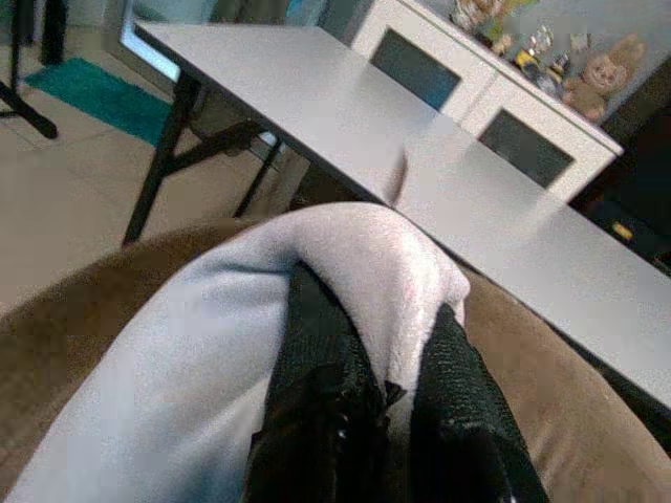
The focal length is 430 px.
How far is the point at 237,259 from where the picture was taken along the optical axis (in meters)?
0.102

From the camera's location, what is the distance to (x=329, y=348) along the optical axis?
0.062 meters

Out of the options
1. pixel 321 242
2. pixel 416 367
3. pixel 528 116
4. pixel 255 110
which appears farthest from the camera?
pixel 528 116

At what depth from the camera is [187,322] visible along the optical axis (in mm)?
98

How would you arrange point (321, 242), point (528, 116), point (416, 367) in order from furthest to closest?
1. point (528, 116)
2. point (321, 242)
3. point (416, 367)

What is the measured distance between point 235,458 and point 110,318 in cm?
27.5

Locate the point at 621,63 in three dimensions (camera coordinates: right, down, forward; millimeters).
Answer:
(789, -514, 1179)

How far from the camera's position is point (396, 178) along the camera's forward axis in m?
0.632

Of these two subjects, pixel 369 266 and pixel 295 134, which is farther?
pixel 295 134

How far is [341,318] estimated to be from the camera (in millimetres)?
67

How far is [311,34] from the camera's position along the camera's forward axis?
0.977 metres

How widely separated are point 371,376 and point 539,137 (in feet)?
3.774

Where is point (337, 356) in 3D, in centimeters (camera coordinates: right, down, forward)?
(0.0, 1.5, 6.0)

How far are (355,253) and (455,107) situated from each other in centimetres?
113.5

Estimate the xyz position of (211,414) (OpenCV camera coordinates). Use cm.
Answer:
(-2.6, 3.4, 8.8)

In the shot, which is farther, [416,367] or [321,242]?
[321,242]

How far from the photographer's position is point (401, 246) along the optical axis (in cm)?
7.4

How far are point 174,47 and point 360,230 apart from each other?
0.603 metres

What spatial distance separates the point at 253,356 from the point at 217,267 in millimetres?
25

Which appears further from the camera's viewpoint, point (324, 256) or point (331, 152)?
point (331, 152)

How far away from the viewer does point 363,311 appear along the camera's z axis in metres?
0.068

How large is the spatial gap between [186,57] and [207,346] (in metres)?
0.581

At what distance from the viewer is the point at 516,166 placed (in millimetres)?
1092
